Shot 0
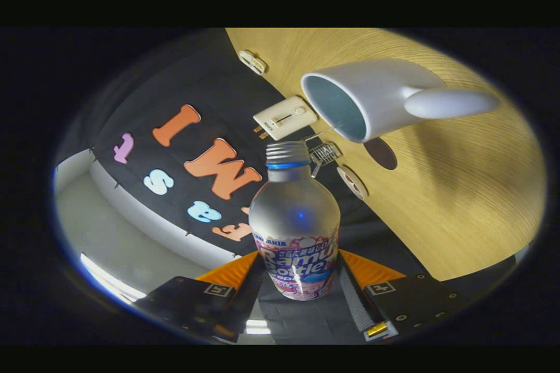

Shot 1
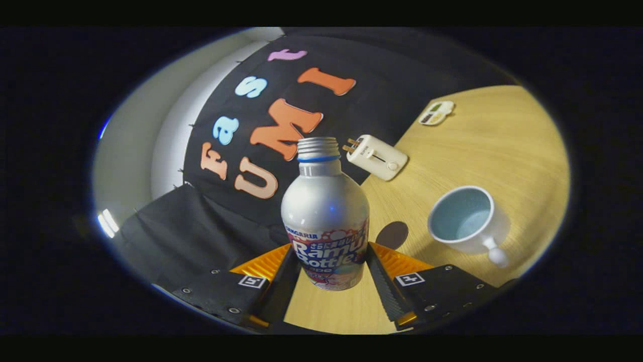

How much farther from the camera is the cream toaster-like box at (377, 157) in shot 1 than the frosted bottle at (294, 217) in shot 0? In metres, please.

0.40m

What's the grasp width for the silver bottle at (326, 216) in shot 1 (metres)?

0.06m

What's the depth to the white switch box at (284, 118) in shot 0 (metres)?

0.44m

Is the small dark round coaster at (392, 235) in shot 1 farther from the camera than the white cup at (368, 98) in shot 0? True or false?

true

